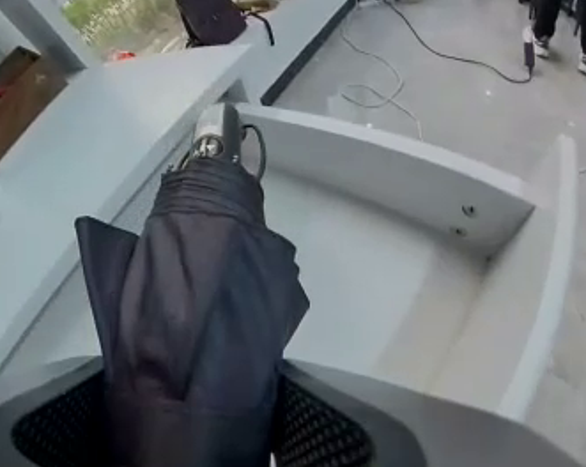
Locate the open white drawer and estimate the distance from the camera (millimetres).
<409, 172>, 199 millimetres

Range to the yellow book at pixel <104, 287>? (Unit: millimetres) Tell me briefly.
This image doesn't seem to have a yellow book in it.

